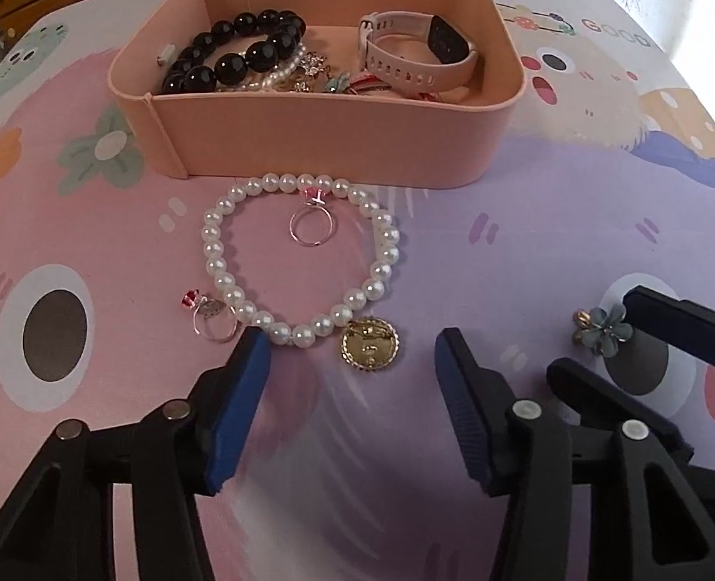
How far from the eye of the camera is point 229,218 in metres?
0.148

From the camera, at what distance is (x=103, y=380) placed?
0.122 meters

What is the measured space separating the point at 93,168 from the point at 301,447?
0.166 meters

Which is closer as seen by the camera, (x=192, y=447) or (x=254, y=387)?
(x=192, y=447)

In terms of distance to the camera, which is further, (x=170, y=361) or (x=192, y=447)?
(x=170, y=361)

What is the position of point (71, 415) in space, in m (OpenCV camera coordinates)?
(-0.110, 0.055, 0.115)

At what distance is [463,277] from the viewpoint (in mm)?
141

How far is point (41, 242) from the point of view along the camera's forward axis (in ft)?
0.465

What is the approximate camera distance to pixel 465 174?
0.484 ft

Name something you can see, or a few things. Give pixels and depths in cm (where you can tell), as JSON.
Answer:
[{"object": "tablecloth", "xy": [51, 162], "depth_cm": 15.9}, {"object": "pearl bracelet", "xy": [295, 256]}, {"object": "pink tray", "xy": [326, 137], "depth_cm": 13.0}]

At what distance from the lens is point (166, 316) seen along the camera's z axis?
0.132m

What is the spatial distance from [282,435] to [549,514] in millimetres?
89

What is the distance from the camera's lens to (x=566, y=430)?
6.8 centimetres

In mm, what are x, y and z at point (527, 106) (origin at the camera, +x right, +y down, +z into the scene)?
(94, -97, 177)

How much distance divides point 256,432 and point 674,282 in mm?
192

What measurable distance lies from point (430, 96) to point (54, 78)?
27.5cm

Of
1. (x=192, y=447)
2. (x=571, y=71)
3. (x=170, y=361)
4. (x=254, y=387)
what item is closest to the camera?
(x=192, y=447)

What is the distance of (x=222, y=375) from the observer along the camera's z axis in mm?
94
